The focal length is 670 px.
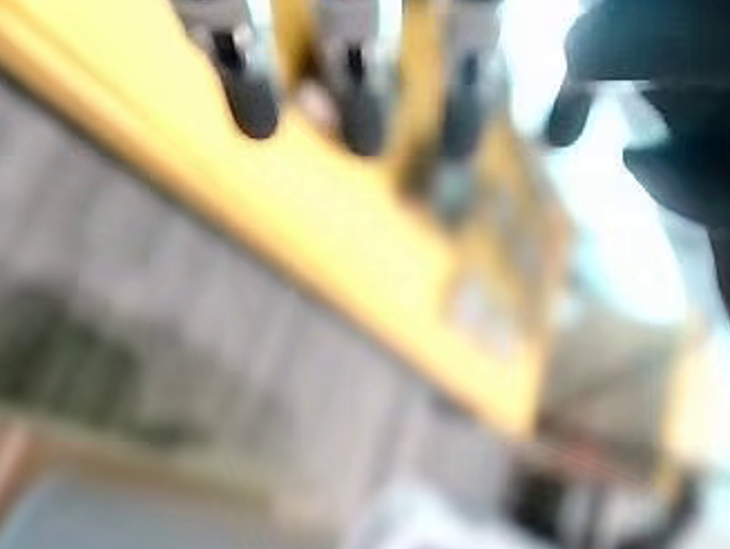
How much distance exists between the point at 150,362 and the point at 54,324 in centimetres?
11.9

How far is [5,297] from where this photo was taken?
0.575 meters

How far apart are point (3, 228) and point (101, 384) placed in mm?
180

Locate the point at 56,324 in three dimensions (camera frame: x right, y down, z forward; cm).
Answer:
(-27.9, 4.6, 61.5)

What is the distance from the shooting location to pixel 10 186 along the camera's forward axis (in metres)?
0.567

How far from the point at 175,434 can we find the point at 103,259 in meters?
0.219

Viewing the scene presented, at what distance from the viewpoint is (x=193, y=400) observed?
0.767 m

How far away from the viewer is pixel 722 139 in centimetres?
6.5

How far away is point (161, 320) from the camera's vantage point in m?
0.714

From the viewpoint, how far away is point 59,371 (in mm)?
623

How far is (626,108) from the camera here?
6.9 centimetres

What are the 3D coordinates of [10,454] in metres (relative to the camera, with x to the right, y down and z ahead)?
(-0.244, 0.124, 0.468)

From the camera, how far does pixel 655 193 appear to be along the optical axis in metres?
0.073

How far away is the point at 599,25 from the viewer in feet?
0.199

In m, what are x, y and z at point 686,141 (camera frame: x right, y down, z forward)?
(0.033, -0.014, 0.068)
